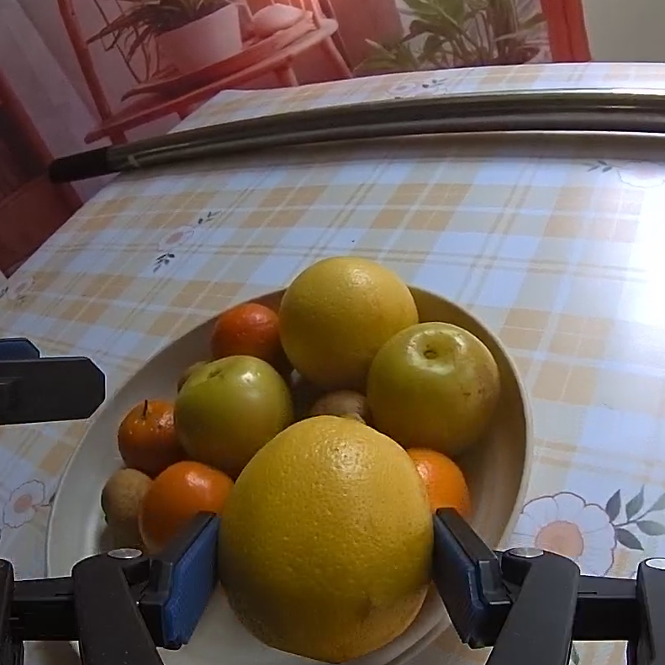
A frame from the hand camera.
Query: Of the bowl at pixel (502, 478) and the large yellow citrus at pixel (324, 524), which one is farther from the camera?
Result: The bowl.
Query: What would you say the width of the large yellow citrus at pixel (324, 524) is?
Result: Approximately 45mm.
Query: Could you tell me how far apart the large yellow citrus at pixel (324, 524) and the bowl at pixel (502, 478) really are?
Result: Approximately 93mm.
